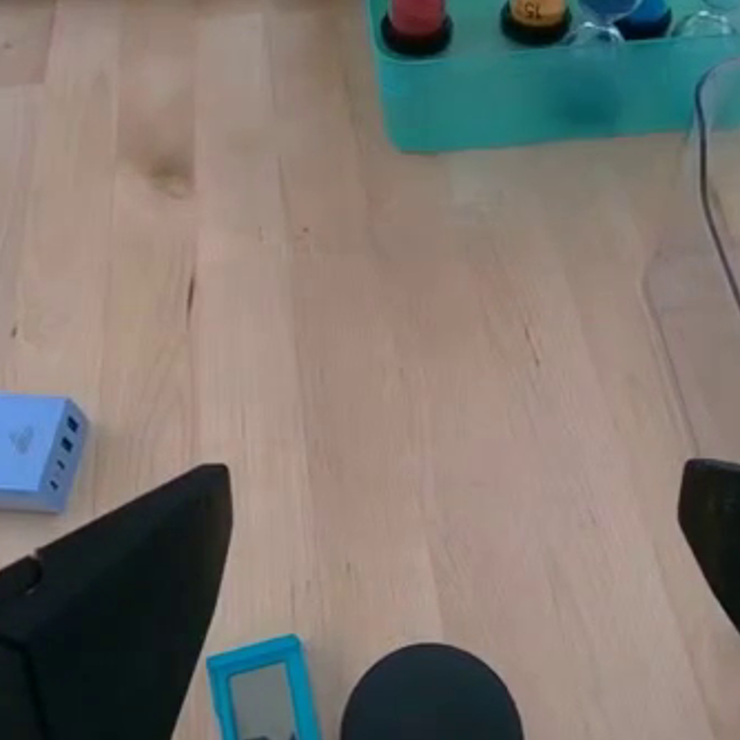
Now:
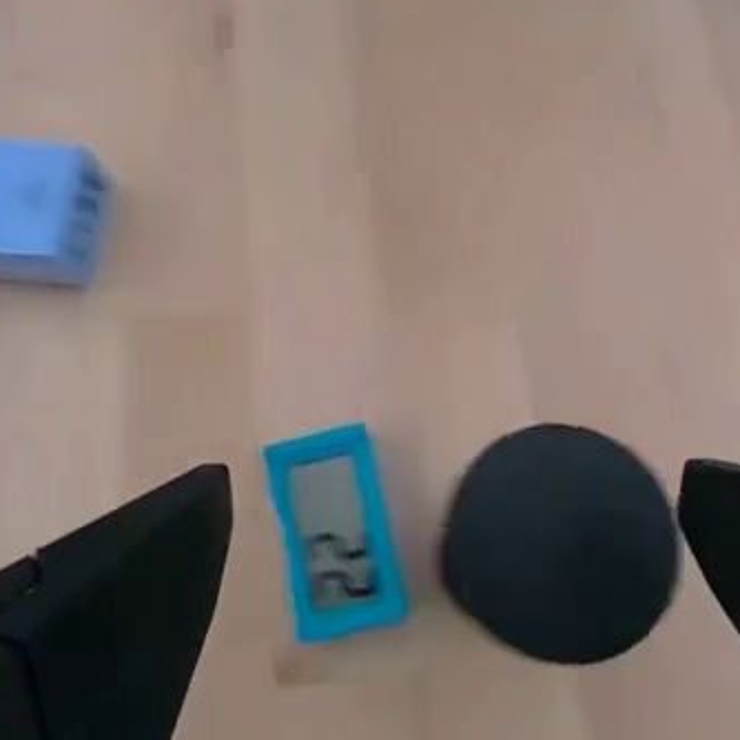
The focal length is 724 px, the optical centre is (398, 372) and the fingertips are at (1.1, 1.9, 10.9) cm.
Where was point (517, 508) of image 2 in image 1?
[398, 716]
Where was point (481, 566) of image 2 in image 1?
out of view
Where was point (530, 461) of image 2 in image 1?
[410, 673]
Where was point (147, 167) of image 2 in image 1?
[119, 413]
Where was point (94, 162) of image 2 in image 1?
[76, 409]
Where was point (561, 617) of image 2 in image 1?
out of view
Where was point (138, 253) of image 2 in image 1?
[105, 486]
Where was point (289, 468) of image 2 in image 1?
[230, 676]
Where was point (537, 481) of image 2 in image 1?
[415, 690]
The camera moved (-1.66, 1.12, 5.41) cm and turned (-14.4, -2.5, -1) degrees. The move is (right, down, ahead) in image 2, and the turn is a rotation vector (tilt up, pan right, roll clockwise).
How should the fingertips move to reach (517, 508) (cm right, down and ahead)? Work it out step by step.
Match in image 1: (398, 716)
Lens distortion: small
Corrected for the turn = (398, 716) rotated by (14.4, 2.5, 1) degrees = (424, 513)
Disparity in x = 424 - 517 = -93 px
Pixels from centre = 424 - 398 = 26 px
Depth = (focal length * move right - pixels from centre * move ahead) / disparity = (724 * (-1.66) - 26 * 5.41) / (-93) = (-1201.84 - 140.66) / (-93) = -1342.5 / (-93) = 14.4 cm
Right of the camera = (x - centre x) * depth / focal length = (517 - 398) * 14.4 / 724 = 2.4 cm
Down from the camera = (y - centre y) * depth / focal length = (508 - 372) * 14.4 / 724 = 2.7 cm
Offset = (right, down, depth) - fingertips = (2.4, 2.7, 14.4) - (1.1, 1.9, 10.9) = (1.3, 0.8, 3.5) cm
Between the fingers? no
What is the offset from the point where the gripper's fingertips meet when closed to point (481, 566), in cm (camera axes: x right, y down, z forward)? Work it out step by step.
Match in image 1: out of view, so can't triangulate
Estimated depth ≈ 14.1 cm
Right of the camera = (x - centre x) * depth / focal length = (481 - 398) * 14.1 / 724 = 1.6 cm
Down from the camera = (y - centre y) * depth / focal length = (566 - 372) * 14.1 / 724 = 3.8 cm
Offset = (right, down, depth) - fingertips = (1.6, 3.8, 14.1) - (1.1, 1.9, 10.9) = (0.5, 1.9, 3.2) cm
Between the fingers? no
